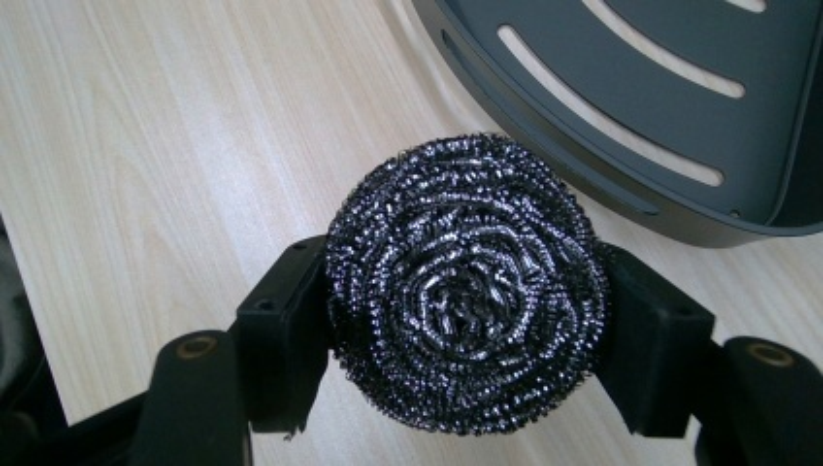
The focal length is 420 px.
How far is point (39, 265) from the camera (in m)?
0.21
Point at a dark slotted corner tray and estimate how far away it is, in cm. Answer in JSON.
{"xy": [750, 134], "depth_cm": 17.8}
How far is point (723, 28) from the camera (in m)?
0.18
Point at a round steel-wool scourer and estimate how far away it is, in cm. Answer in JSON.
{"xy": [466, 276], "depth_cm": 6.2}
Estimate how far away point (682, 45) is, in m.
0.19
